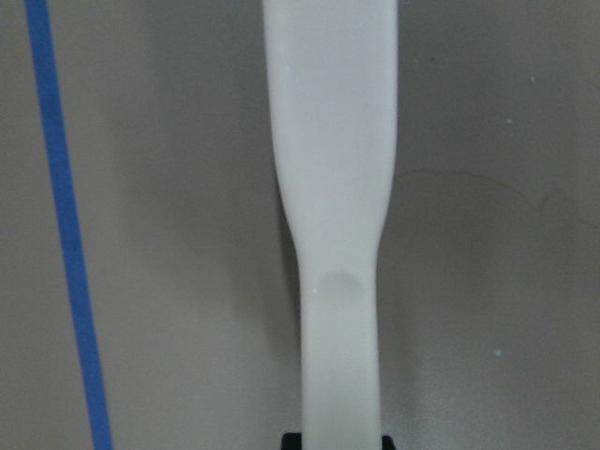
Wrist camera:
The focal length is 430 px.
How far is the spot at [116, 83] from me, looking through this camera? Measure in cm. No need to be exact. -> 19 cm.
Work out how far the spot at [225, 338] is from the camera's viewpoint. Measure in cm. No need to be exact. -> 20 cm.
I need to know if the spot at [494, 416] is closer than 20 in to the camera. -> Yes.
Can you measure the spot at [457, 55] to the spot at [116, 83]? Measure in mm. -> 146 mm.
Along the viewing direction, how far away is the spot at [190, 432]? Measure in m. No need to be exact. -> 0.21 m.
